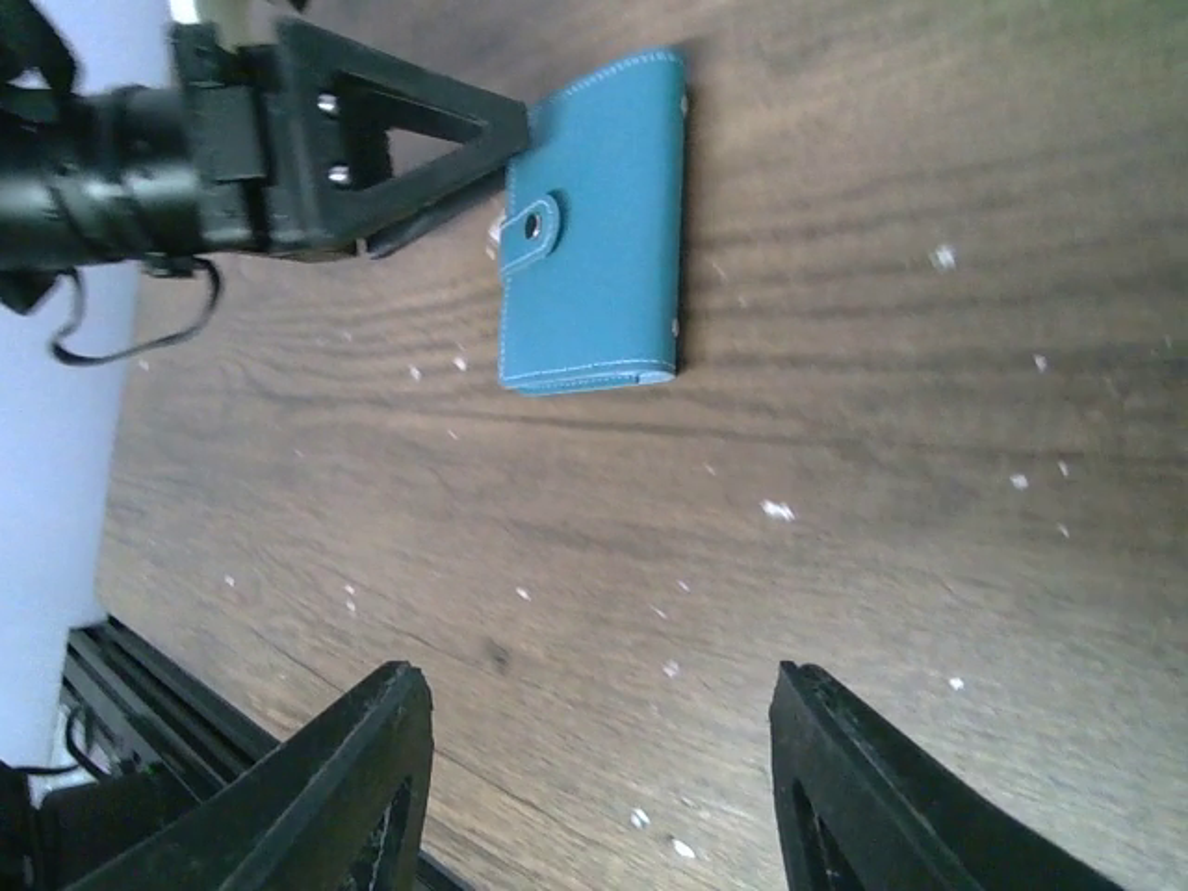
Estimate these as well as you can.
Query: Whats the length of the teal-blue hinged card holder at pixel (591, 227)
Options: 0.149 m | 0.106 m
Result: 0.106 m
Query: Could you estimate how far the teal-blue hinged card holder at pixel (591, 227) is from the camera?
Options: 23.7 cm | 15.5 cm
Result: 23.7 cm
